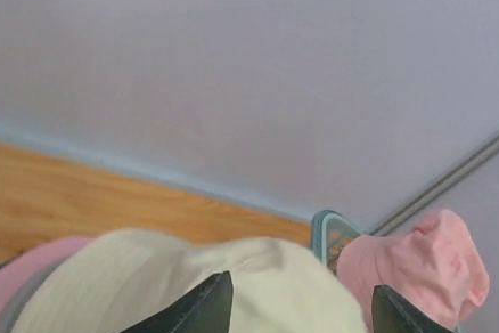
Input: Compared with panning right, does panning the camera left carry less or more chance of the pink hat seen at (431, 264) blocking the middle of the view?
Output: Less
Input: Measuring the pink hat seen at (431, 264)'s sideways offset from the gripper along the camera's right-to-left axis, is it positive or negative?
Output: Negative
